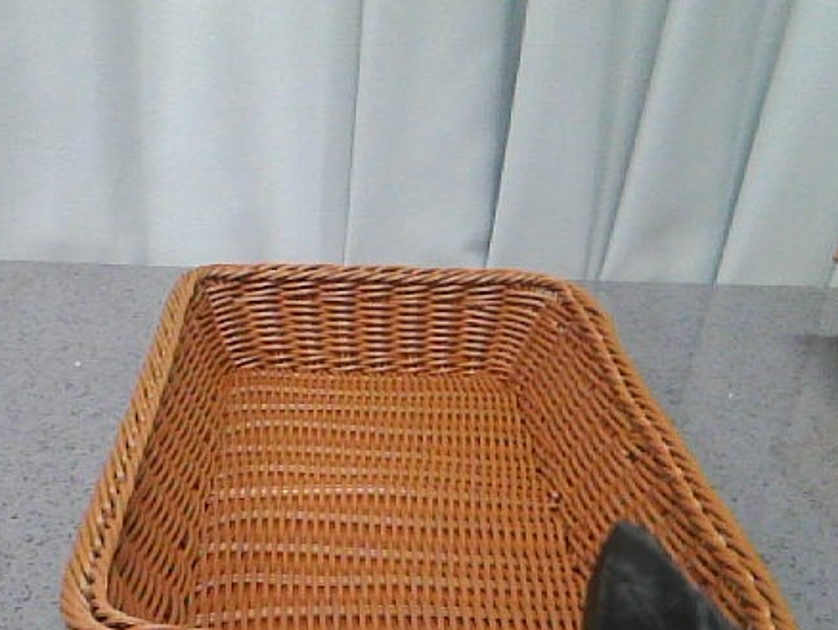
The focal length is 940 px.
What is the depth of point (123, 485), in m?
0.368
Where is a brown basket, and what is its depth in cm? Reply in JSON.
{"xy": [370, 477], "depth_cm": 47.8}
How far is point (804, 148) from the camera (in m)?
0.710
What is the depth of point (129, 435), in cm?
40.0
